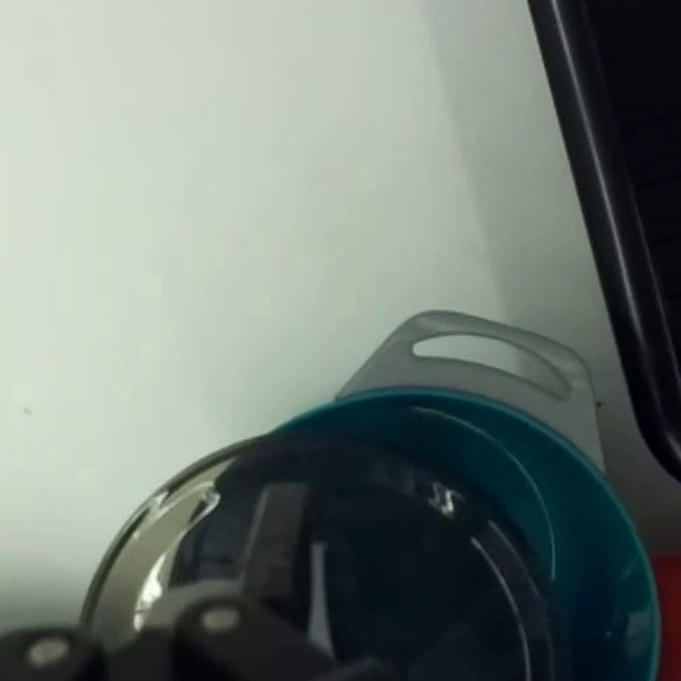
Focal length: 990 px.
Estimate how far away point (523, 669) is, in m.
0.221
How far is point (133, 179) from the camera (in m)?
0.303
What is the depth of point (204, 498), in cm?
22.1
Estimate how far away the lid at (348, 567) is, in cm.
22.2
